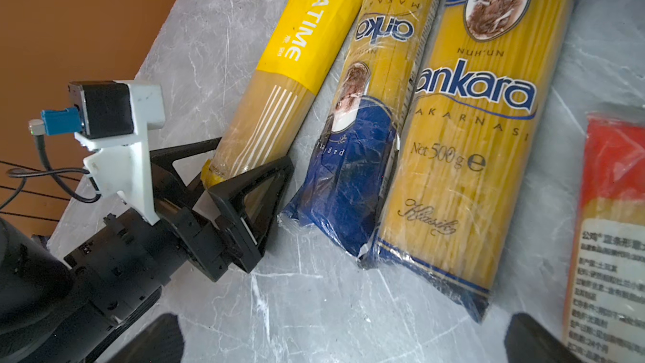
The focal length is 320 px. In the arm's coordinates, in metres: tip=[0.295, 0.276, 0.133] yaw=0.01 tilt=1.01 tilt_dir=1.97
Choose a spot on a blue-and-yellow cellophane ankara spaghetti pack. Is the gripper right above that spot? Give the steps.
Blue-and-yellow cellophane ankara spaghetti pack: pixel (337, 198)
Spot straight below the gripper: (450, 316)
Offset right in the picture ≈ -0.054 m
Offset up in the picture ≈ 0.066 m
Picture right, in the arm's axes = (cos(yaw), sin(yaw)) = (cos(0.01), sin(0.01)) = (1.000, 0.010)
Picture up, in the arm's axes = (-sin(yaw), cos(yaw)) = (-0.010, 1.000)
Move = offset right × picture right + offset up × picture up = -0.054 × (1.000, 0.010) + 0.066 × (-0.010, 1.000) = (-0.055, 0.065) m
New position = tip + move = (0.295, 0.276) + (-0.055, 0.065) = (0.240, 0.341) m
Distance to move = √((-0.055)² + 0.065²) = 0.085 m
Lined up (within 0.02 m)? 0.085 ≥ 0.02, so no
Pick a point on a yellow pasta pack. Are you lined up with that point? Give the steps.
Yellow pasta pack: pixel (490, 65)
Spot straight below the gripper: (450, 316)
Offset right in the picture ≈ 0.050 m
Offset up in the picture ≈ 0.129 m
Picture right, in the arm's axes = (cos(yaw), sin(yaw)) = (cos(0.01), sin(0.01)) = (1.000, 0.010)
Picture up, in the arm's axes = (-sin(yaw), cos(yaw)) = (-0.010, 1.000)
Move = offset right × picture right + offset up × picture up = 0.050 × (1.000, 0.010) + 0.129 × (-0.010, 1.000) = (0.049, 0.130) m
New position = tip + move = (0.295, 0.276) + (0.049, 0.130) = (0.344, 0.406) m
Distance to move = √(0.049² + 0.130²) = 0.139 m
Lined up (within 0.02 m)? 0.139 ≥ 0.02, so no
